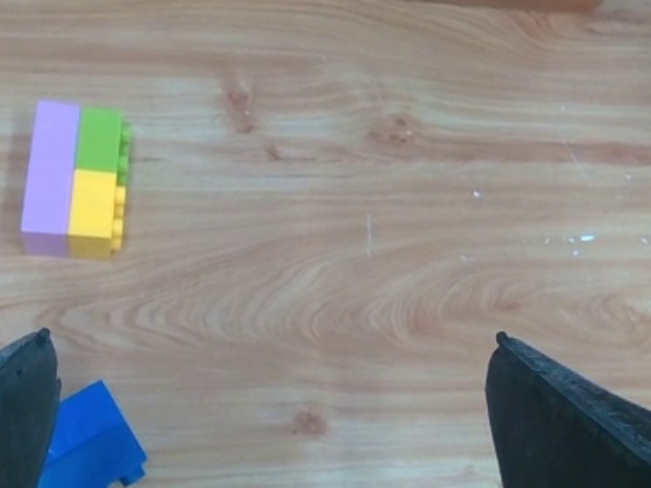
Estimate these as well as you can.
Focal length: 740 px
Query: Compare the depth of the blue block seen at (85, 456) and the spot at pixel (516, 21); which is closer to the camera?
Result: The blue block seen at (85, 456).
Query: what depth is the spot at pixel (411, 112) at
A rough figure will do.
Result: Approx. 43 cm.
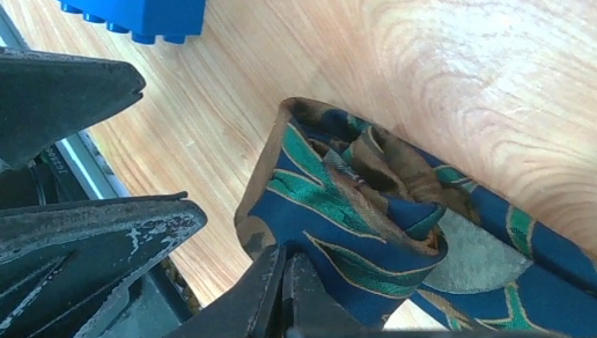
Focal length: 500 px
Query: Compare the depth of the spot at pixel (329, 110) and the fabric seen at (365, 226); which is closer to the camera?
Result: The fabric seen at (365, 226).
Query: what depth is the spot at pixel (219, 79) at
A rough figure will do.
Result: Approx. 22 cm.
